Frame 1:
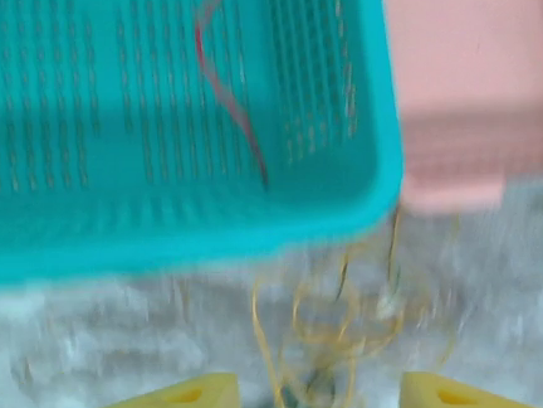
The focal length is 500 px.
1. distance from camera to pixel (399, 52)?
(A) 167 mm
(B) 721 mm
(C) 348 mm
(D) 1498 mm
C
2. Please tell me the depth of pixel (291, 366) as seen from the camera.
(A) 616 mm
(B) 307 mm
B
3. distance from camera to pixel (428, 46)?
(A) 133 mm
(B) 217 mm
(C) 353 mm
C
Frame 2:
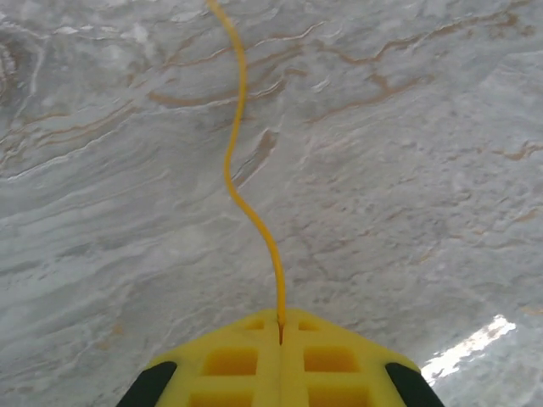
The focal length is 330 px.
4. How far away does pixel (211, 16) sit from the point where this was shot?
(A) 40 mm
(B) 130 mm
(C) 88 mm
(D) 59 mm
B
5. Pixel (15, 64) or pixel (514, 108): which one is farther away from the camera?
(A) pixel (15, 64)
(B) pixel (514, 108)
A
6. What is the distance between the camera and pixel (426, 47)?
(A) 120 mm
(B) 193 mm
A
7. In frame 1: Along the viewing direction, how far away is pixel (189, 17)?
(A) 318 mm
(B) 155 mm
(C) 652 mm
A
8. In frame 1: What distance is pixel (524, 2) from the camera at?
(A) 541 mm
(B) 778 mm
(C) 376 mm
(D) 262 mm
C
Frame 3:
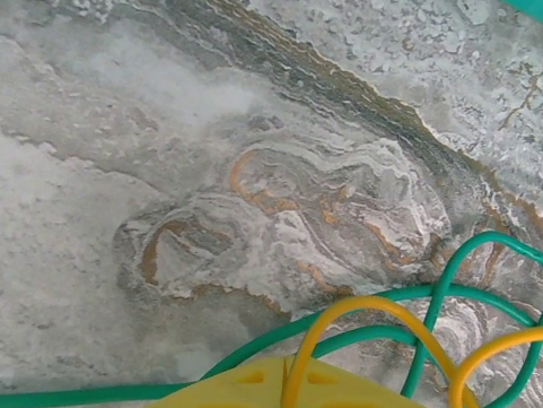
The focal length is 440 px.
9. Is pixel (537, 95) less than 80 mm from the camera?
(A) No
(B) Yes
A
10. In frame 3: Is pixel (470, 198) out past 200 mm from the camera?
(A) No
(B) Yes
A
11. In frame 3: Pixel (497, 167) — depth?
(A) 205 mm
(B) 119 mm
B
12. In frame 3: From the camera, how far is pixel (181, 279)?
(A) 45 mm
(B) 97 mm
B
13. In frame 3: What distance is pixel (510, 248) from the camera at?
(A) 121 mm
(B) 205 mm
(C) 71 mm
A
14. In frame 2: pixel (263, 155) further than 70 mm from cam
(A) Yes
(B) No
A
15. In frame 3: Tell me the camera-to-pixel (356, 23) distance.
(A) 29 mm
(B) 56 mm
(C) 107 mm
C
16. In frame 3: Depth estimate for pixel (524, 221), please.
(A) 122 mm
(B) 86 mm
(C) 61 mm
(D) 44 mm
A
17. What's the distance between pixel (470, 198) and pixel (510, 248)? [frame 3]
20 mm.
